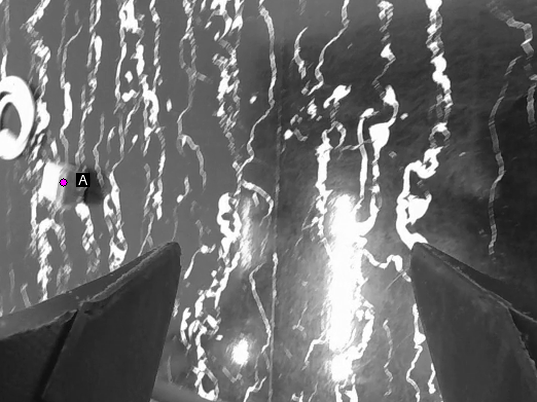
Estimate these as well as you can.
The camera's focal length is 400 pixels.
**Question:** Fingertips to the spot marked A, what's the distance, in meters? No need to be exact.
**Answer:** 0.40

